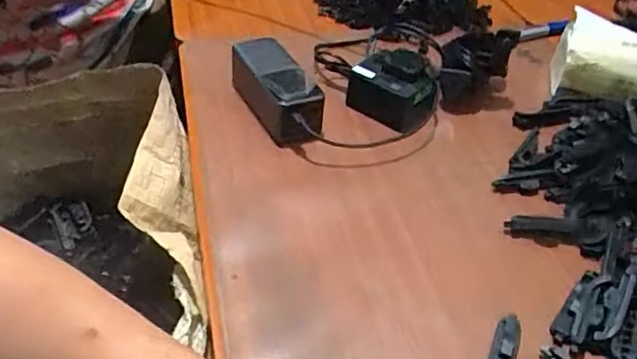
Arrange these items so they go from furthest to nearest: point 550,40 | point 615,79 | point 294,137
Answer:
point 550,40 > point 615,79 > point 294,137

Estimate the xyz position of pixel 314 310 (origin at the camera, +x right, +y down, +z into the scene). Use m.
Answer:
(-0.003, 0.096, 0.437)

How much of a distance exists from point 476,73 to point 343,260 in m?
0.308

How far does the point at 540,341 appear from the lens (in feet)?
1.474

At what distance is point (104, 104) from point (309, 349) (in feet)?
1.221

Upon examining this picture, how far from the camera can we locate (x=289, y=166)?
0.597 meters

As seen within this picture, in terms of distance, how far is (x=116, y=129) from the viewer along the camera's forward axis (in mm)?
657

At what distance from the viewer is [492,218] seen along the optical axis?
1.813 ft

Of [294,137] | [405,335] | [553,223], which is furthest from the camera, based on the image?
[294,137]

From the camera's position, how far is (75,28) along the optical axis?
36.43 inches

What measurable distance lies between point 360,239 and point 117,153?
1.035 ft

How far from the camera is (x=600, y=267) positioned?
1.641ft

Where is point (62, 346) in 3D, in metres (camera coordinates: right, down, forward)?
(-0.128, 0.084, 0.299)

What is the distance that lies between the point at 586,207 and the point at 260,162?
0.312 meters

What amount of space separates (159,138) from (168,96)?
5.3cm

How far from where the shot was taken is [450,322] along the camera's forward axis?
0.456m

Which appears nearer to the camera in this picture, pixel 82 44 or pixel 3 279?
pixel 3 279

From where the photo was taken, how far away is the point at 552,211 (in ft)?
1.837

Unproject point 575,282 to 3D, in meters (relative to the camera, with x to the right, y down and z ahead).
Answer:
(0.213, 0.085, 0.495)

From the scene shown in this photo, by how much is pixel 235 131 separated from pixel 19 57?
514mm

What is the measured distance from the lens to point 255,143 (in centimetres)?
61.9

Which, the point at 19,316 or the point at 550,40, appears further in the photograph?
the point at 550,40

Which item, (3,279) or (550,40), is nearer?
(3,279)
